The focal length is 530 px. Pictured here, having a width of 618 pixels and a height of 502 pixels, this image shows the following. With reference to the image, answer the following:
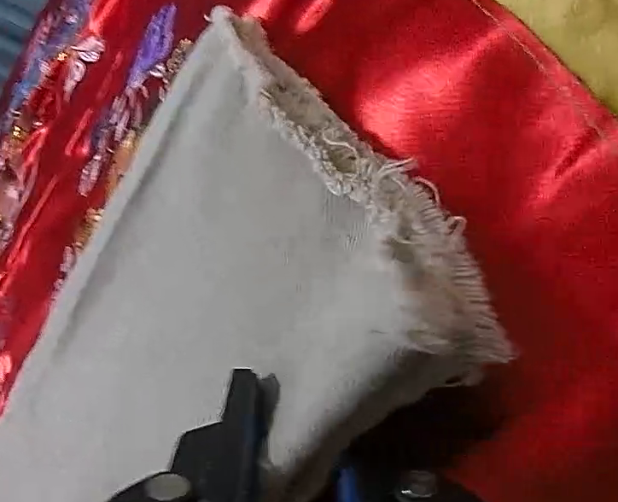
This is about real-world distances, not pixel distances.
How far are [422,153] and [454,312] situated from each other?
0.043m

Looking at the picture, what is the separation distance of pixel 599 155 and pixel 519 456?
0.183 ft

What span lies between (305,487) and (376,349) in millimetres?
33

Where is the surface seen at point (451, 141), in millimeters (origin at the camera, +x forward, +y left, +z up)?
(110, -31, 24)

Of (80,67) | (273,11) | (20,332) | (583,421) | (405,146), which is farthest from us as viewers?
(80,67)

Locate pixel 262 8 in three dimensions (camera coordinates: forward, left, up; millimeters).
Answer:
(198, 18, 98)

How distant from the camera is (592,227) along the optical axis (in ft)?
0.274

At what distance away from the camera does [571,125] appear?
0.295 ft

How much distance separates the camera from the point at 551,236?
8.9 centimetres

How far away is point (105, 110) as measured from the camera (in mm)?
360

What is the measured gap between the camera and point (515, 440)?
86 mm

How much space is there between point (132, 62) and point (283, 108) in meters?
0.259

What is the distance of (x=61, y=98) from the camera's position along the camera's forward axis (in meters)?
0.572

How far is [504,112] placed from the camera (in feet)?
0.336

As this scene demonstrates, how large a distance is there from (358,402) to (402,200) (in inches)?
1.68

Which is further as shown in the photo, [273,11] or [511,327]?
[273,11]

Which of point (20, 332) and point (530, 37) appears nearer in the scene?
point (530, 37)

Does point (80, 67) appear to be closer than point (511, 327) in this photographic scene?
No

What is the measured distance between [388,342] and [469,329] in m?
0.015

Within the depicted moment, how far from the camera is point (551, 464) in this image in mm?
80

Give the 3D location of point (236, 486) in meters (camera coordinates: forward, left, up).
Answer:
(0.081, 0.012, -0.039)

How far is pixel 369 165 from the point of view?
0.383ft

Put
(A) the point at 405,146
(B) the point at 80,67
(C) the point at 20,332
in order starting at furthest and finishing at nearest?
1. (B) the point at 80,67
2. (C) the point at 20,332
3. (A) the point at 405,146
